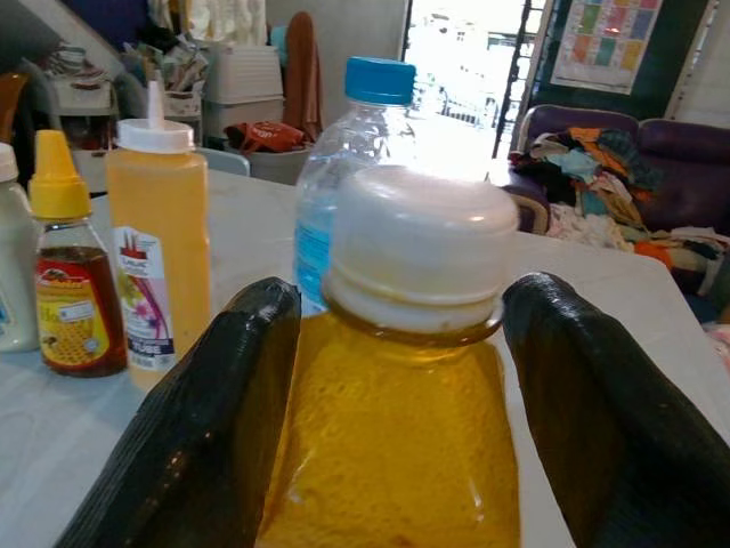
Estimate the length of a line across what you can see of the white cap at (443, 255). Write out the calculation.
Real span ≈ 3.0 cm
Opposite edges: (333, 236), (506, 267)
Span in pixels = √((506 − 333)² + (267 − 236)²) = 176 px
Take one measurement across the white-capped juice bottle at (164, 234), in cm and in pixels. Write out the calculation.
Real span ≈ 4.9 cm
Opposite edges: (114, 239), (206, 230)
Span in pixels = √((206 − 114)² + (239 − 230)²) = 92 px
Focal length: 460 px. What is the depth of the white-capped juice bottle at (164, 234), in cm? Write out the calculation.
Depth = focal length × real span ÷ span in pixels = 460 × 4.9 ÷ 92 = 24.5 cm
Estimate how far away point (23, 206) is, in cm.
30.0
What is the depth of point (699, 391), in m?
0.38
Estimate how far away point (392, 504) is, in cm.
7.8
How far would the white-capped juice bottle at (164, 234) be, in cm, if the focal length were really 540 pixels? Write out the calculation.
Depth = focal length × real span ÷ span in pixels = 540 × 4.9 ÷ 92 = 28.8 cm
